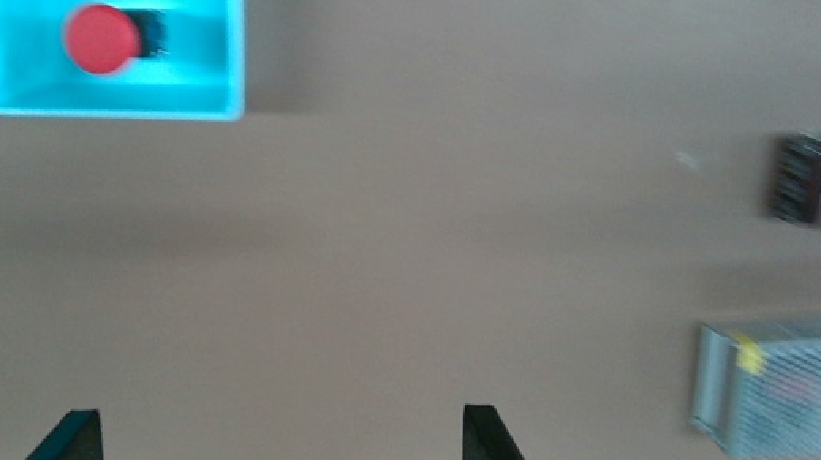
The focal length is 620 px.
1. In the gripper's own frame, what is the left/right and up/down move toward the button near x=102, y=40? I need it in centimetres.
11.0 cm left, 12.8 cm up
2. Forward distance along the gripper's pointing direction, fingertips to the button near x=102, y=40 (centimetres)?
17.7 cm
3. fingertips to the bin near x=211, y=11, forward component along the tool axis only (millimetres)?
251 mm
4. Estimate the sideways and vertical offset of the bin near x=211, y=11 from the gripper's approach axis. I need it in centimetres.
6.4 cm left, 15.8 cm up
